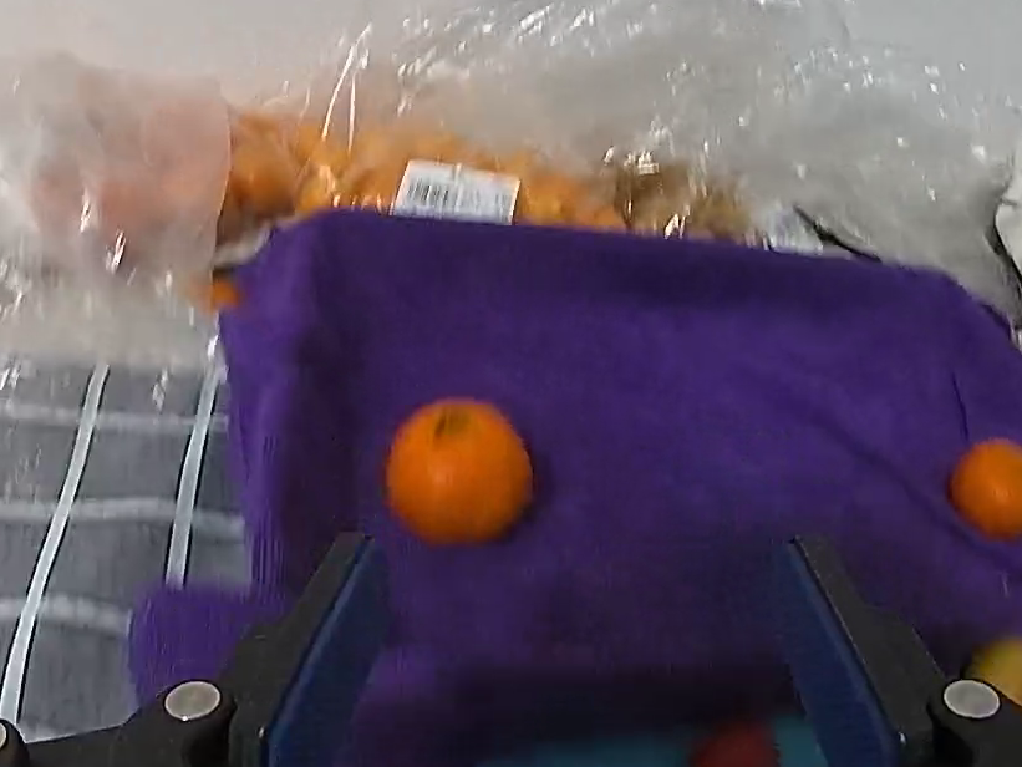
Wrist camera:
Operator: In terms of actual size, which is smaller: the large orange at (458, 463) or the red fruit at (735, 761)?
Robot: red fruit
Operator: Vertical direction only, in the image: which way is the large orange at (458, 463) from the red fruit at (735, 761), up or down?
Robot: up
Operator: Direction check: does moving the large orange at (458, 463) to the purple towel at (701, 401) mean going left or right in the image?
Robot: right
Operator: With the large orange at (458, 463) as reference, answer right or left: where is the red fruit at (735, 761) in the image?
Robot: right
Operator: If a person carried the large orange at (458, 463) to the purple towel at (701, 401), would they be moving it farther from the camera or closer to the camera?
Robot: farther
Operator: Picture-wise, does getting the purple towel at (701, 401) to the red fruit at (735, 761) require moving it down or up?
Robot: down
